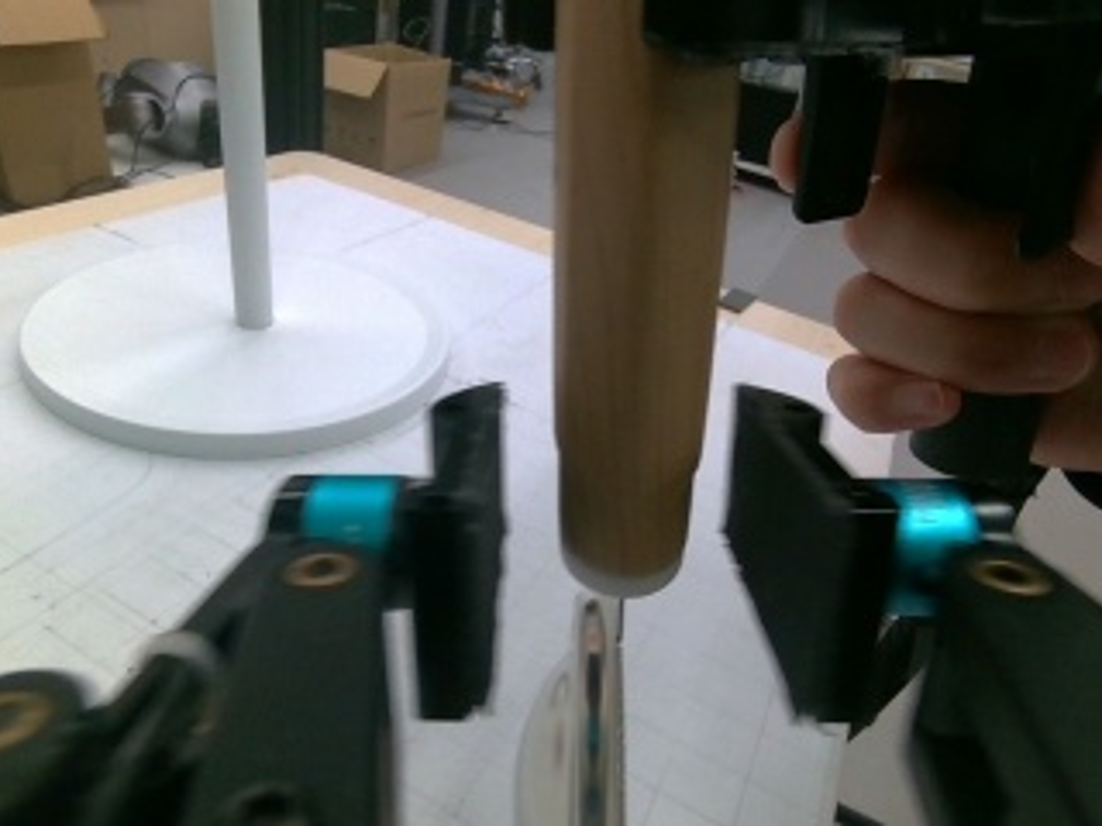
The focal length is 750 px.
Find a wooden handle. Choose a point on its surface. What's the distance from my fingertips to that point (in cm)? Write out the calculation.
Where the fingertips would meet: pixel (611, 462), depth ≈ 11.4 cm
Wooden handle: pixel (645, 104), depth ≈ 7.4 cm
Forward = object depth − fingertip depth = 7.4 − 11.4 = -4.0 cm
Right of the fingertips ≈ 0.0 cm
Down from the fingertips ≈ -3.8 cm
Straight-line distance = √(forward² + right² + down²) = √((-4.0)² + 0.0² + (-3.8)²) = 5.5 cm
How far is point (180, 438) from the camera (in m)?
0.312
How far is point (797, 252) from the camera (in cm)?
279.8
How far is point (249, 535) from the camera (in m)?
0.286
